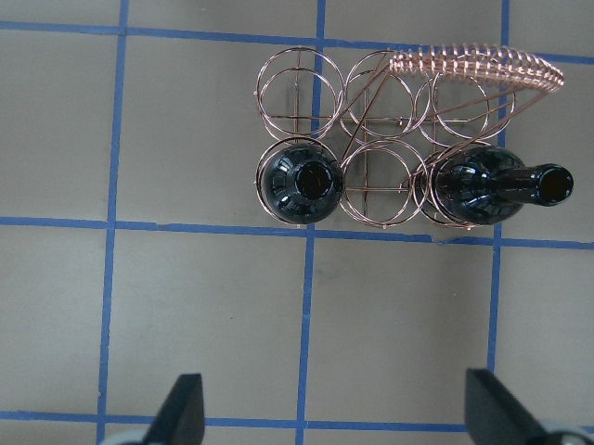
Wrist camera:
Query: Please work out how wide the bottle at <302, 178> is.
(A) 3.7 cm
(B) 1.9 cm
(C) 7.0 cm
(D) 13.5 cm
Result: C
